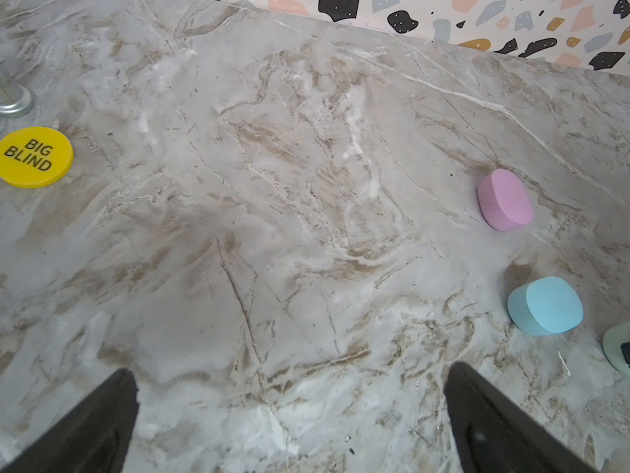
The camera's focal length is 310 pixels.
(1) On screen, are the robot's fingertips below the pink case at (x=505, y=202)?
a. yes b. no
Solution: a. yes
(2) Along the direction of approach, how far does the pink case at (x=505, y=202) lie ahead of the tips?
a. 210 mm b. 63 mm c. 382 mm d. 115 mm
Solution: a. 210 mm
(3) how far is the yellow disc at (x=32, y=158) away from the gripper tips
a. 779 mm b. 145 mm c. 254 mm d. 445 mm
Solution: c. 254 mm
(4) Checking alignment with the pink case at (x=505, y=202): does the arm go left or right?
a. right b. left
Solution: a. right
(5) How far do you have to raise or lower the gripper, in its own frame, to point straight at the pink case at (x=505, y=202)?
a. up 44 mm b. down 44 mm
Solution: b. down 44 mm
